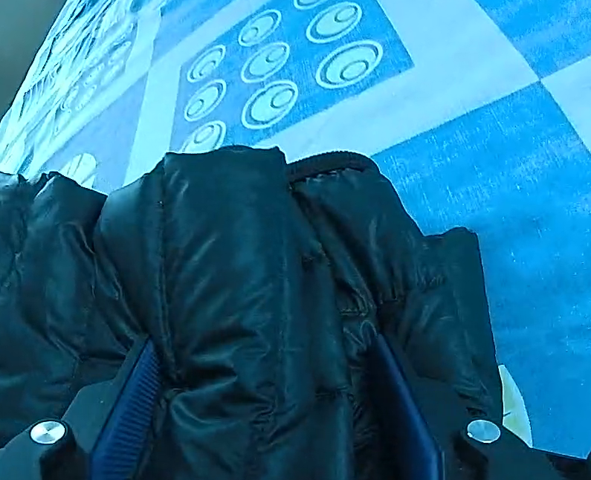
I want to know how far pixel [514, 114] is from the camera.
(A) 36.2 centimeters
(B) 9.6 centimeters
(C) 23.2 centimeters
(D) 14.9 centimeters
D

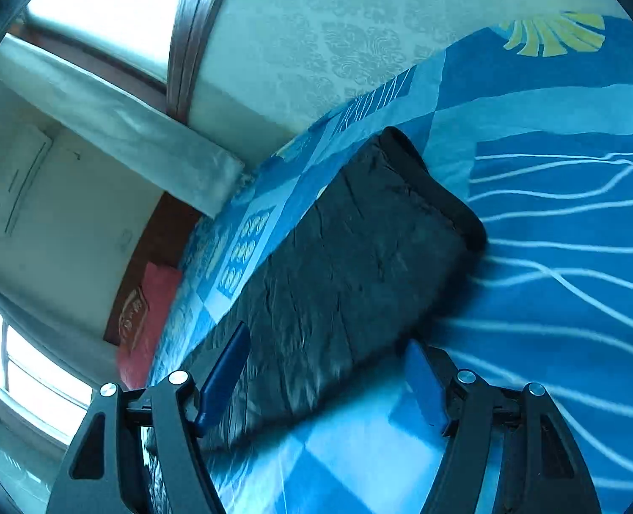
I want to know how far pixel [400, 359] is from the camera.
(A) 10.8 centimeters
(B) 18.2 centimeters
A

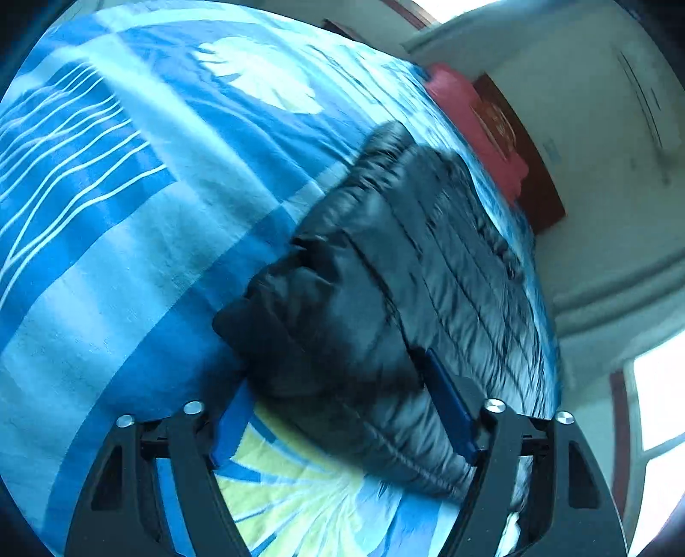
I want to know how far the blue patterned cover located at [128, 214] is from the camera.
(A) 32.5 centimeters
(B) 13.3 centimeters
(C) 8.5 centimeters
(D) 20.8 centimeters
C

